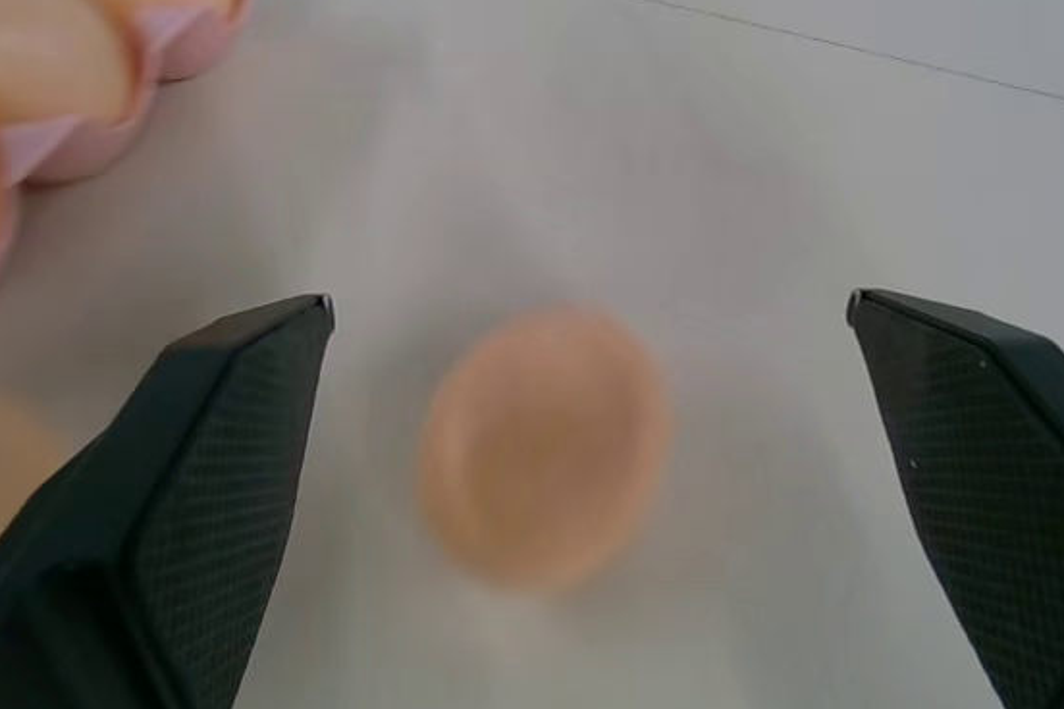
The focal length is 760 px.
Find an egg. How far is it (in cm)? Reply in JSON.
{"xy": [542, 451], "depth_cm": 12.7}
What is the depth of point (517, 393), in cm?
13.3
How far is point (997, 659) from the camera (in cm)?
6.9
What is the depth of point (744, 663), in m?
0.12
